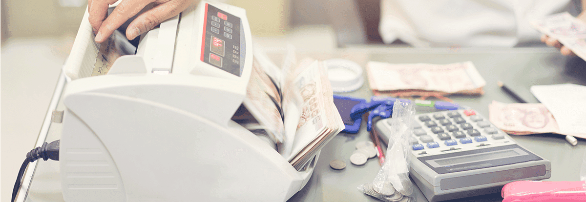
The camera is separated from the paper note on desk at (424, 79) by 23 inches.
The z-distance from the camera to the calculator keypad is 18 inches.
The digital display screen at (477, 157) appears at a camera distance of 16 inches.
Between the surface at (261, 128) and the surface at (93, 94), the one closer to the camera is the surface at (93, 94).
